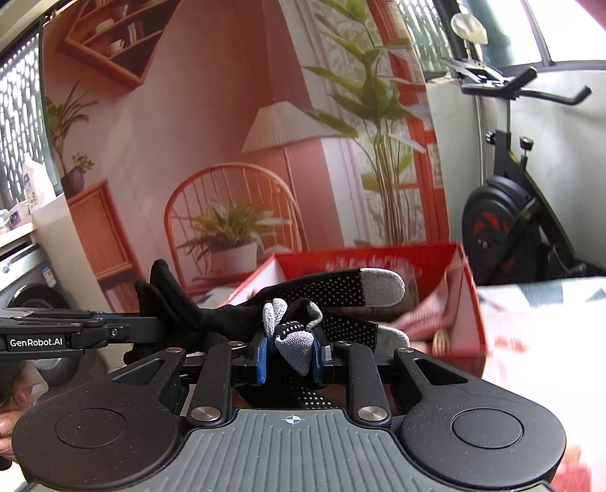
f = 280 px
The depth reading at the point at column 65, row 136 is 64.7 cm.
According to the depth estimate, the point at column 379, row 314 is 40.9 cm from the camera.
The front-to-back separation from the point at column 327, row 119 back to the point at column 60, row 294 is 34.3 cm.
